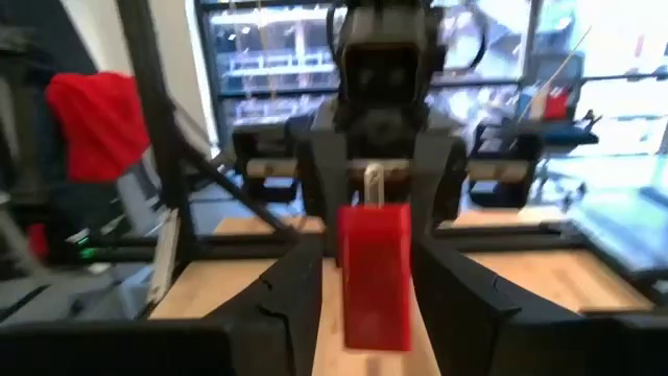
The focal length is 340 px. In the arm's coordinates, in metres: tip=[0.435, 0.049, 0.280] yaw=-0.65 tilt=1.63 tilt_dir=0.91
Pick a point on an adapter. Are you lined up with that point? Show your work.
Adapter: at (375, 274)
Going straight down, the gripper lands at: (376, 353)
Offset right in the picture ≈ 0.002 m
Offset up in the picture ≈ 0.011 m
Picture right, in the arm's axes = (cos(yaw), sin(yaw)) = (cos(-0.65), sin(-0.65)) = (0.796, -0.605)
Picture up, in the arm's axes = (-sin(yaw), cos(yaw)) = (0.605, 0.796)
Move = offset right × picture right + offset up × picture up = 0.002 × (0.796, -0.605) + 0.011 × (0.605, 0.796) = (0.008, 0.008) m
Goal = tip + move = (0.435, 0.049) + (0.008, 0.008) = (0.443, 0.057) m
Distance to move = √(0.008² + 0.008²) = 0.011 m
Lined up (within 0.02 m)? 0.011 < 0.02, so yes
